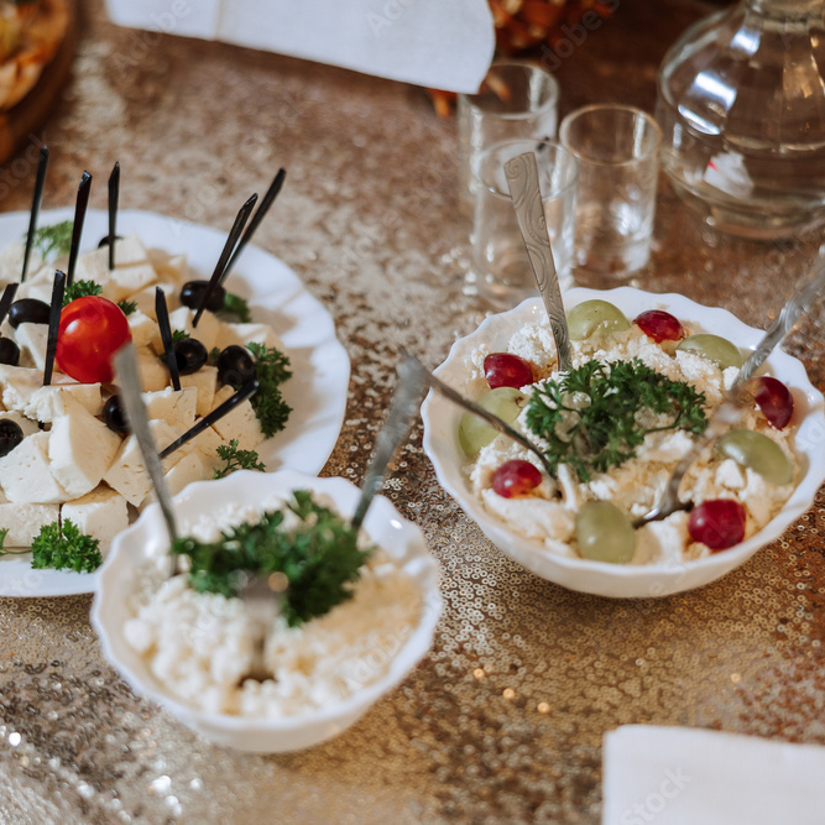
Of the cottage cheese in bowl at (x=225, y=635) and pixel (x=474, y=140), the one sitting further away is pixel (x=474, y=140).
Of pixel (x=212, y=428) and the white cottage cheese at (x=291, y=654), the one sitting further away is pixel (x=212, y=428).
The small white bowl at (x=619, y=573) has a depth from the camera of 0.667 m.
Seen from the camera, the silver serving spoon at (x=743, y=377) lies at a depth of 0.708 m.
